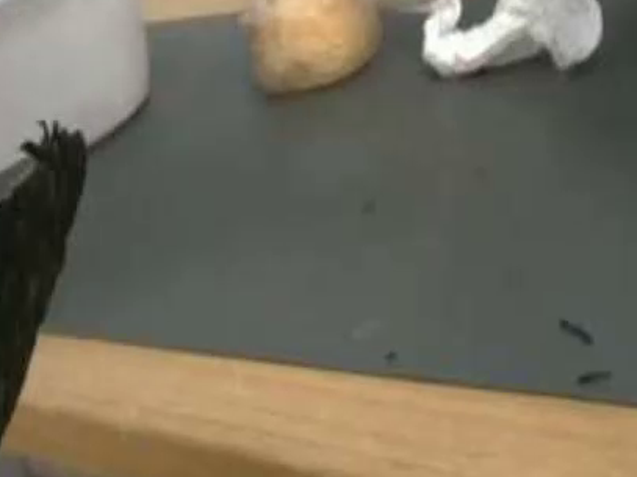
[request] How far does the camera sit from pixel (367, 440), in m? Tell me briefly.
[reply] The z-distance from the camera to pixel (367, 440) is 0.255 m.
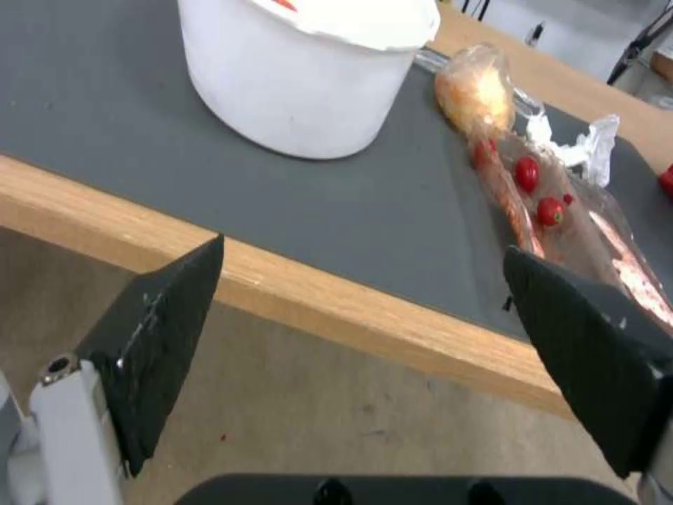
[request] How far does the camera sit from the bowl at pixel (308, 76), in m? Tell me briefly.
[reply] The z-distance from the camera to the bowl at pixel (308, 76) is 0.234 m.
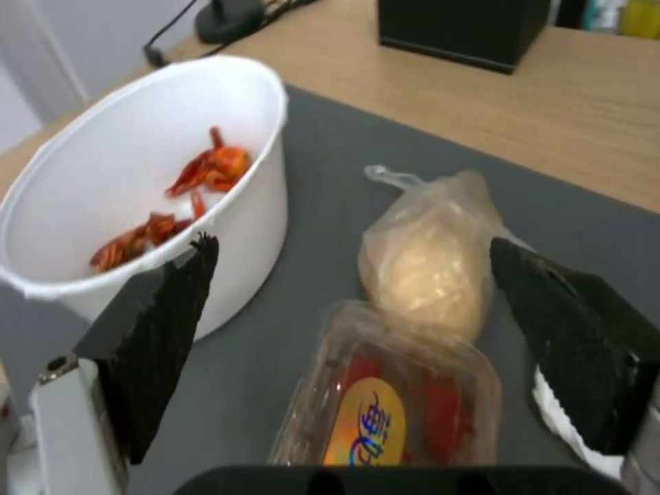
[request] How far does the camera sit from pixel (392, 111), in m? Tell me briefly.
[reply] The z-distance from the camera to pixel (392, 111) is 0.418 m.
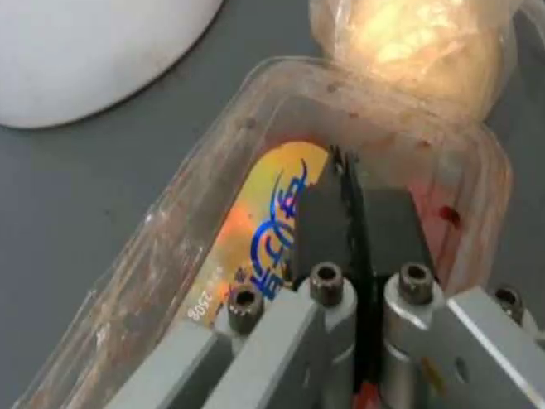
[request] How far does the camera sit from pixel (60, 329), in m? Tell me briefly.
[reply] The z-distance from the camera to pixel (60, 329) is 0.176 m.
